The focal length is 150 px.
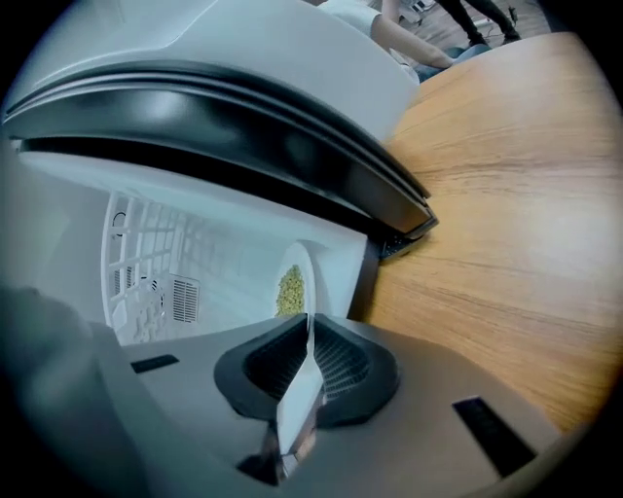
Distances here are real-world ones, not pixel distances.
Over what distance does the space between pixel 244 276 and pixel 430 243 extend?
0.959 ft

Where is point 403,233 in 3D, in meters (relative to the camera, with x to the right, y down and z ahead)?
(0.067, -0.008, 0.100)

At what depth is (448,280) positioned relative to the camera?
89mm

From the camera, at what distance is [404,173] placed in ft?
0.23

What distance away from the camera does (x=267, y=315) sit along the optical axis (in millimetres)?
287

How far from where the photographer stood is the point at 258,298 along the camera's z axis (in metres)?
0.28

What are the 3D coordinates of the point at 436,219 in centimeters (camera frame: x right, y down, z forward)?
(8.3, -1.7, 8.1)

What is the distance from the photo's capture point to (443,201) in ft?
0.33

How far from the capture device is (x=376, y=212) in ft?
0.27

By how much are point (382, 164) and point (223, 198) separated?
0.280 feet

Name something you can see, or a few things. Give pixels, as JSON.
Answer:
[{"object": "pea plate", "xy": [289, 289]}]

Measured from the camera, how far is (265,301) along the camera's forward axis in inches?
11.25

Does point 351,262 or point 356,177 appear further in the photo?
point 351,262

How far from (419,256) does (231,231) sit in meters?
0.28

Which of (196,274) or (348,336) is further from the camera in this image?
(196,274)

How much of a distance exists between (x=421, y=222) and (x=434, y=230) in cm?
3.9

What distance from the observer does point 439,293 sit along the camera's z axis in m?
0.09

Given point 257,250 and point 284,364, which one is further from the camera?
point 257,250
